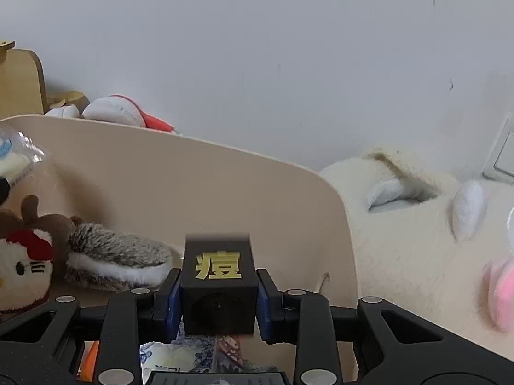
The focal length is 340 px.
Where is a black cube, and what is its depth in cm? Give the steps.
Position in the image: (219, 284)
Endpoints: (180, 285), (257, 285)
Size in the image = 257 - 180 = 77 px
Physical size ≈ 2.8 cm
Distance from the camera = focal length × physical size / size in the image = 340 × 2.8 / 77 = 12.4 cm
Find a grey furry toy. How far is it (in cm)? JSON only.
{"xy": [120, 256], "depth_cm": 25.0}
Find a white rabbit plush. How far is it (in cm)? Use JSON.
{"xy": [497, 258], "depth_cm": 15.1}
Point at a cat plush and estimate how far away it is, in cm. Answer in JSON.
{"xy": [5, 272], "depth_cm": 18.2}
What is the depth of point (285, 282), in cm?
27.4
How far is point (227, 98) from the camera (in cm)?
39.8
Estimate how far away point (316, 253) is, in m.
0.234
